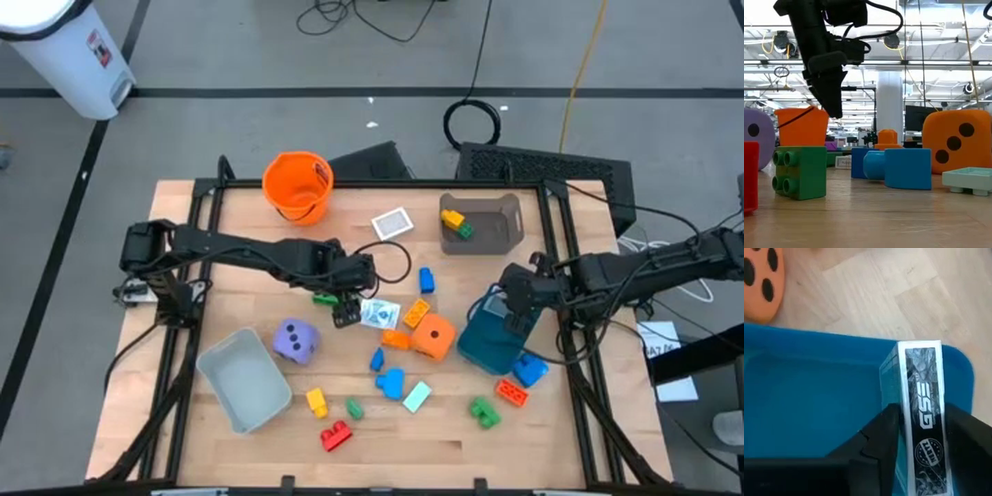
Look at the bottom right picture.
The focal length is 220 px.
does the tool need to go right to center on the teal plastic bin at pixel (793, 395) no
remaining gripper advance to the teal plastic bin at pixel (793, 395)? 7.6 cm
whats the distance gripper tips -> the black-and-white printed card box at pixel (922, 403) 1.7 cm
